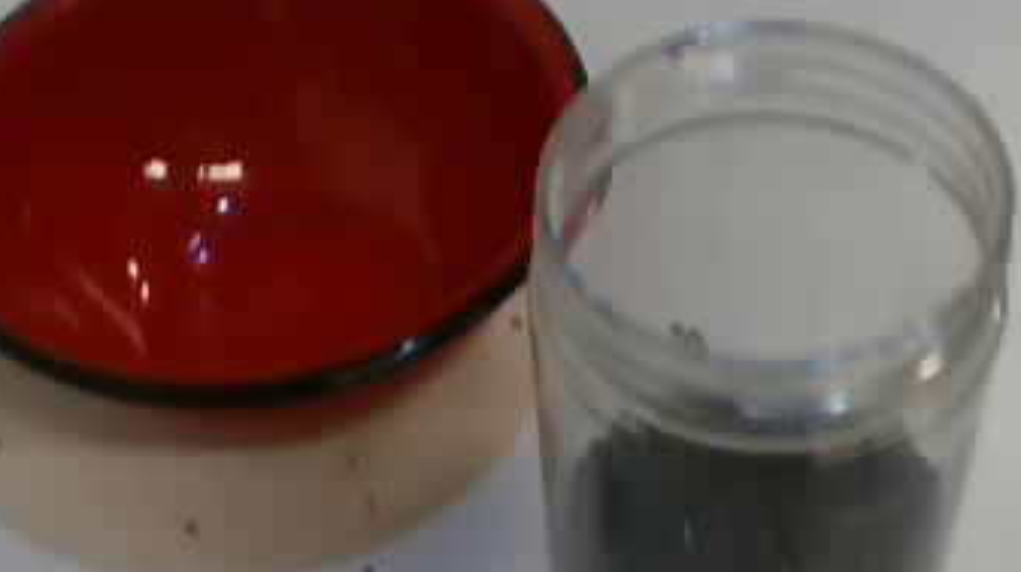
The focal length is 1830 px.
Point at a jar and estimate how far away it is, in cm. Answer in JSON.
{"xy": [774, 488], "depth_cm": 23.5}
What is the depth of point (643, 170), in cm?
24.6
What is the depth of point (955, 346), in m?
0.222
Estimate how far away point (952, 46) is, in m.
0.503
